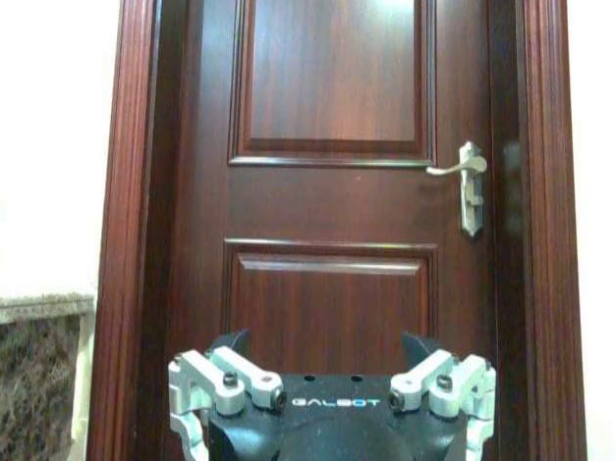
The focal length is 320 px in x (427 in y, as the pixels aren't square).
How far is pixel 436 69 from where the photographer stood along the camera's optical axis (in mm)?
698

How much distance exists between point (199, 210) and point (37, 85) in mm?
389

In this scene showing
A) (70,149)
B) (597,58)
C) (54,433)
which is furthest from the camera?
(70,149)

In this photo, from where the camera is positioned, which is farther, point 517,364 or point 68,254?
point 68,254

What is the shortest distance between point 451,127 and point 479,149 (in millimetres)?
69

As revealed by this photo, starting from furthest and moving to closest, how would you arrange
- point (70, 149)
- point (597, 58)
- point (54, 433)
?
1. point (70, 149)
2. point (597, 58)
3. point (54, 433)

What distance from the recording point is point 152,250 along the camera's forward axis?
24.54 inches

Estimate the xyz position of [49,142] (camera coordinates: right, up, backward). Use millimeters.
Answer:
(-536, 137, -665)

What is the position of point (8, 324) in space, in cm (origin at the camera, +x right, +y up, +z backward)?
(-41.4, -9.7, -44.2)

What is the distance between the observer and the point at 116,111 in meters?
0.607

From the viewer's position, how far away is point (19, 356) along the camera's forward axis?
46.0cm

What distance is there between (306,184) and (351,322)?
0.240 metres

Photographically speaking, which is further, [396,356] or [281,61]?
[281,61]

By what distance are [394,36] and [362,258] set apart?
38.0cm

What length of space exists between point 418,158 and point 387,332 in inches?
11.30

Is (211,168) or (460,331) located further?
(211,168)

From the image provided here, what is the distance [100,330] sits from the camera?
0.571m

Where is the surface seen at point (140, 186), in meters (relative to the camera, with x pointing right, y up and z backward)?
(-0.311, 0.061, -0.598)

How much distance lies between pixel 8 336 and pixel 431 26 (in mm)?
867

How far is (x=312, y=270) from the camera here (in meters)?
0.678

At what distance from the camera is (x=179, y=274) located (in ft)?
2.259

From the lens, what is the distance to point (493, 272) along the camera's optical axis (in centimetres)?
65.0

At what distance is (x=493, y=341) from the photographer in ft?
2.107
